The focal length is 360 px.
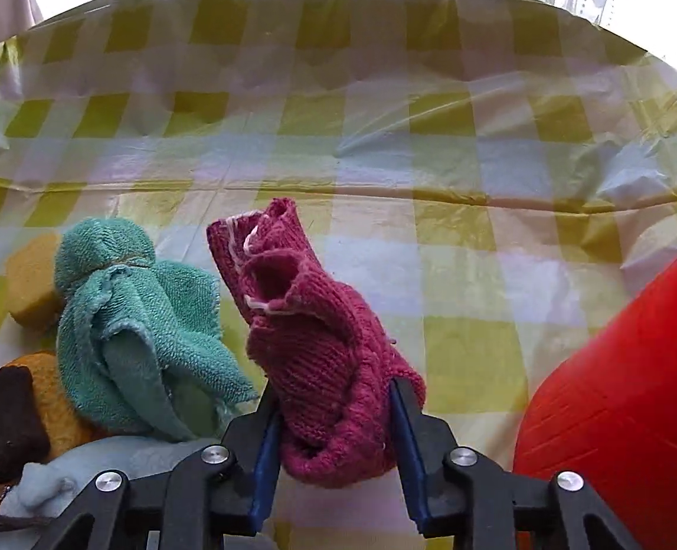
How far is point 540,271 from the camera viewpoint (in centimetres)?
21.7

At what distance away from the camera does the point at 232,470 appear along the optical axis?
72mm

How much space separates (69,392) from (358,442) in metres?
0.133

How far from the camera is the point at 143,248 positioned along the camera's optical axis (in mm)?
156

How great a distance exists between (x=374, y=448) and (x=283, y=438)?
25 millimetres

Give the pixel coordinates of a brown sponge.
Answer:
(4, 419)

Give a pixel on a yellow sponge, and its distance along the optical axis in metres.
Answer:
(32, 277), 0.163 metres

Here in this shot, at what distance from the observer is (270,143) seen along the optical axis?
0.289m

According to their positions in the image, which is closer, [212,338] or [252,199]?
[212,338]

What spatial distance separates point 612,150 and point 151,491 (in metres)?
0.368

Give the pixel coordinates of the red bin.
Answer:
(667, 416)

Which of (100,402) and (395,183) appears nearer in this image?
(100,402)

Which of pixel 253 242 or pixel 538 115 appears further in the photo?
pixel 538 115

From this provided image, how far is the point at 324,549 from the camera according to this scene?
0.117 m

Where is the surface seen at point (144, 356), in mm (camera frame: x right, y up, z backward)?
(-71, -29, -117)

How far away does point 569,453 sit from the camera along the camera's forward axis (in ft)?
0.315

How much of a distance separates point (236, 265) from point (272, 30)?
0.313m

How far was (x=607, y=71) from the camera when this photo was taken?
25.2 cm

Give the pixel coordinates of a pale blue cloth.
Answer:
[134, 454]

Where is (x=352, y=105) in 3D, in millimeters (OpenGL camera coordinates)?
(12, 153, -303)

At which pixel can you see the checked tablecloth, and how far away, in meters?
[402,150], 0.276 meters

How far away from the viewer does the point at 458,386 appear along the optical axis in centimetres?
16.7
